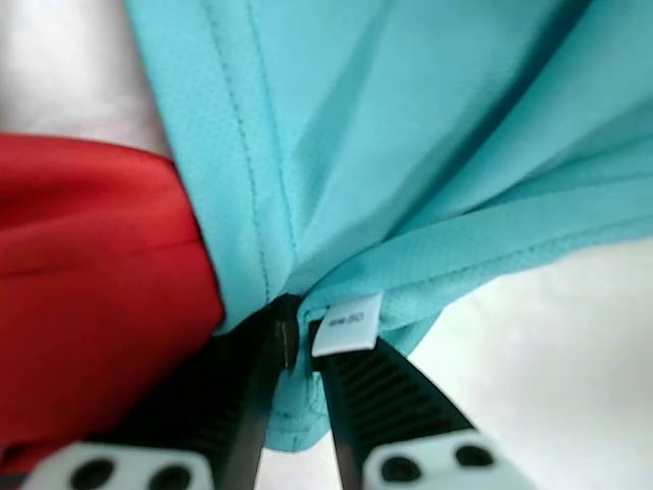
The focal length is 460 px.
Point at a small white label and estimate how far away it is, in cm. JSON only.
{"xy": [348, 324], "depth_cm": 11.1}
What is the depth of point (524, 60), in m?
0.105
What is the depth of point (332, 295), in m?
0.122
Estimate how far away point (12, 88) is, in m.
0.109
